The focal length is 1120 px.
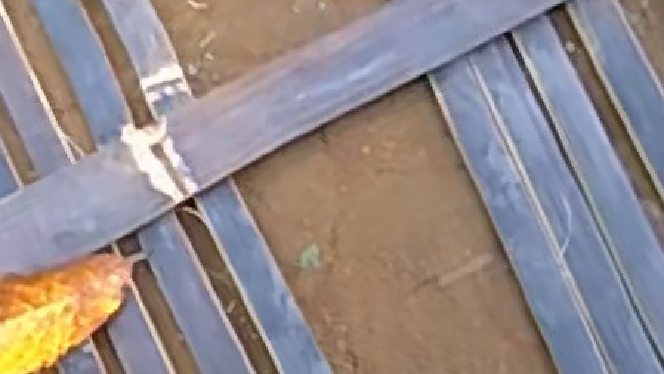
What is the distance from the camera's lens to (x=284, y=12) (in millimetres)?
664

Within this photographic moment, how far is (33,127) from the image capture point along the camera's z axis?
648 millimetres

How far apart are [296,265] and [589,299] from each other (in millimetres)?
160

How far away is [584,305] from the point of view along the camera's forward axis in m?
0.591

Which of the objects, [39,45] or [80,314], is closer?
[80,314]

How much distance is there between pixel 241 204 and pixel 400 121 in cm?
10.3

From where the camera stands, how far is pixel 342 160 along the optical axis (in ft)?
2.094

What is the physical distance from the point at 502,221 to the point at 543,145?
0.048 meters

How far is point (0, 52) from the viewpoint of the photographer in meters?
0.664

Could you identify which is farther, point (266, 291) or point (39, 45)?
point (39, 45)

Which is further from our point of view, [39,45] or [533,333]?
[39,45]

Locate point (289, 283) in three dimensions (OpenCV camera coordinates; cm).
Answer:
(-2.4, 5.3, 62.4)

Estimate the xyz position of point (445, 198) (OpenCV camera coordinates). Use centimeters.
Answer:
(6.4, 0.7, 62.6)

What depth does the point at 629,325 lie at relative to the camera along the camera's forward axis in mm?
584

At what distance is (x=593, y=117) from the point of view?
2.049ft

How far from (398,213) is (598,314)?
0.121 meters

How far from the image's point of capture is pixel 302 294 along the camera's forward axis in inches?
24.46

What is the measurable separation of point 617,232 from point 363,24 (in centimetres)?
18.1

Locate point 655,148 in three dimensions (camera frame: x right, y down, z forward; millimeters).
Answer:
(179, -21, 620)

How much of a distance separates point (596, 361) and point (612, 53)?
0.580 ft

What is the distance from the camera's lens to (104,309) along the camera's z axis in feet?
1.972
